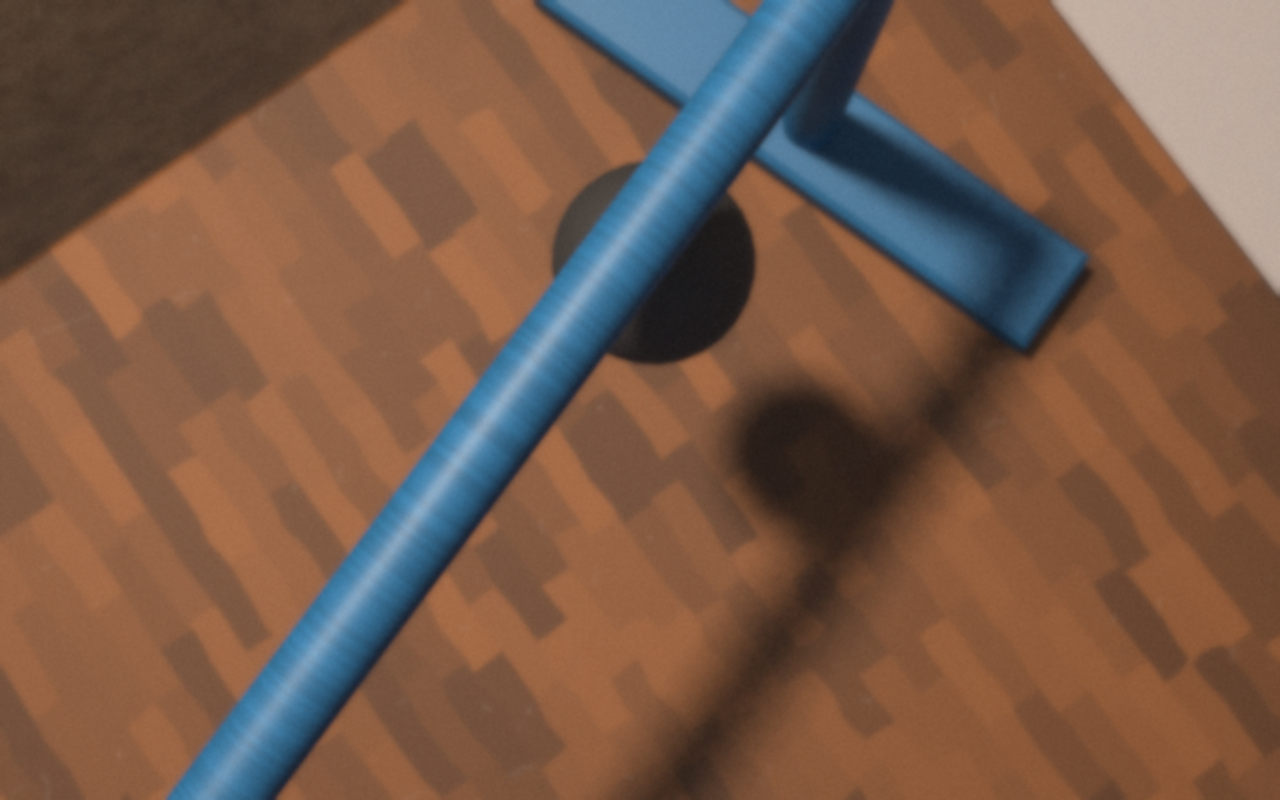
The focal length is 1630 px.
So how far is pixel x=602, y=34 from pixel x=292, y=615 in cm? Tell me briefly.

approx 17.3 centimetres

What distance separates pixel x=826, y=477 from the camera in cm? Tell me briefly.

Roughly 43.0 centimetres from the viewpoint.

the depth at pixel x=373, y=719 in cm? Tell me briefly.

I'd estimate 42.3 centimetres.

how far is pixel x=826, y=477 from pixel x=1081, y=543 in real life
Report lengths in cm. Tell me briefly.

About 6.9 centimetres apart.

